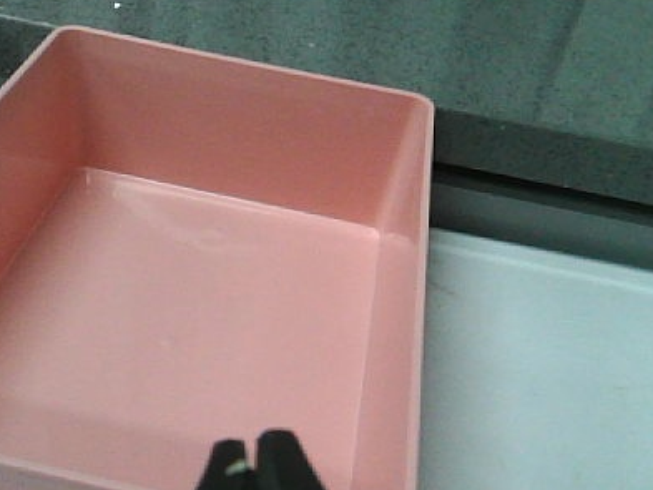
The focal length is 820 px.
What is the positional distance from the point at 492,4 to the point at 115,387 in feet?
1.447

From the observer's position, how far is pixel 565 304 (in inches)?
21.51

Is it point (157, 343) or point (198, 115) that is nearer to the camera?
point (157, 343)

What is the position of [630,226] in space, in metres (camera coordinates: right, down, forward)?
(0.200, -0.012, 0.570)

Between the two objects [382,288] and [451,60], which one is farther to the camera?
[451,60]

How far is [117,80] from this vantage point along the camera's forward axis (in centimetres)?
51.7

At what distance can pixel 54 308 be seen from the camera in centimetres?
45.2

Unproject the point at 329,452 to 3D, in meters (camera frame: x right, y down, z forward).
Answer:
(0.002, 0.105, 0.413)

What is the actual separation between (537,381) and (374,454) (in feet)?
0.527

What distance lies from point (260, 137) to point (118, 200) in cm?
10.4

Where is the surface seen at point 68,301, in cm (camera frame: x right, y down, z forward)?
(-14.8, 3.2, 45.8)

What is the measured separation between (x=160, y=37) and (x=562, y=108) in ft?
0.867

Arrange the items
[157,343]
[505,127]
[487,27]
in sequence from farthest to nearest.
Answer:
[487,27] > [505,127] > [157,343]

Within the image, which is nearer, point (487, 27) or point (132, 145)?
point (132, 145)

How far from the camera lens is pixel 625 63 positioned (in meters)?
0.622

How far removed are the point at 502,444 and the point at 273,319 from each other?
14.3cm

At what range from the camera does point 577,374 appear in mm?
497

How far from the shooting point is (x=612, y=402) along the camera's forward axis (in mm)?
485

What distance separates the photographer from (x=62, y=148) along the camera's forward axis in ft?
1.719

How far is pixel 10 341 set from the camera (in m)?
0.427

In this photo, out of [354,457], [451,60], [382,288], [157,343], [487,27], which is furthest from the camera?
[487,27]

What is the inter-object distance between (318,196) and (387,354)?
180 millimetres

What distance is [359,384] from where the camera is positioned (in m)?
0.453
